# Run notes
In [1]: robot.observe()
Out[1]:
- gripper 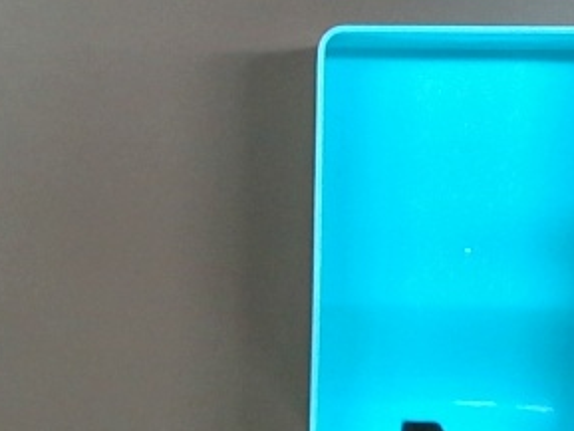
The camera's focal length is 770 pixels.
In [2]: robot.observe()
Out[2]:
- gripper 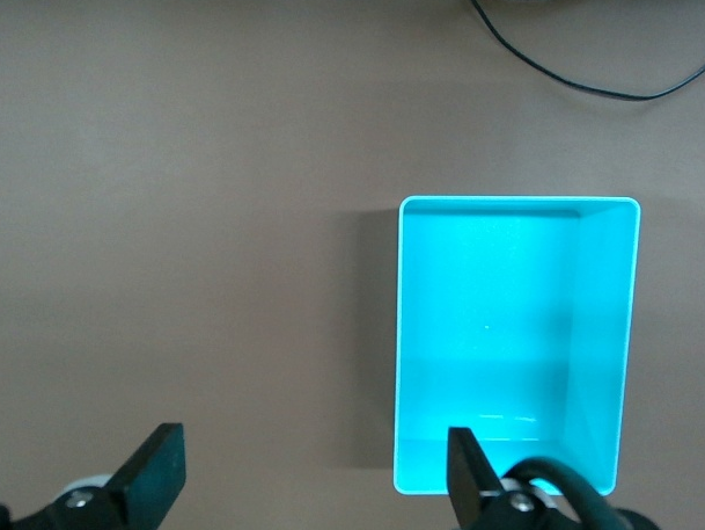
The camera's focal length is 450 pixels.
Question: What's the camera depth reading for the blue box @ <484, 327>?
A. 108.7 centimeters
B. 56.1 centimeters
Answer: B. 56.1 centimeters

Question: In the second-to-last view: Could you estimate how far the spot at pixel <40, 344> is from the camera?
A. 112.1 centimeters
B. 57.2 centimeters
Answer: B. 57.2 centimeters

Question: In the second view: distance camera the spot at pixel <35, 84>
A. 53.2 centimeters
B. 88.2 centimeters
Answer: A. 53.2 centimeters

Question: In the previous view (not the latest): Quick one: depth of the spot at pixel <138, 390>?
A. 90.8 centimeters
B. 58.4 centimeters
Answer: B. 58.4 centimeters

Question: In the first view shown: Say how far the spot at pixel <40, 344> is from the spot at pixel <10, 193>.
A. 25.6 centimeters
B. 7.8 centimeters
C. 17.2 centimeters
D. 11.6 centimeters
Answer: D. 11.6 centimeters

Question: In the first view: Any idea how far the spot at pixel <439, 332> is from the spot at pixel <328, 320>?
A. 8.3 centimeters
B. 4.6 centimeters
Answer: A. 8.3 centimeters

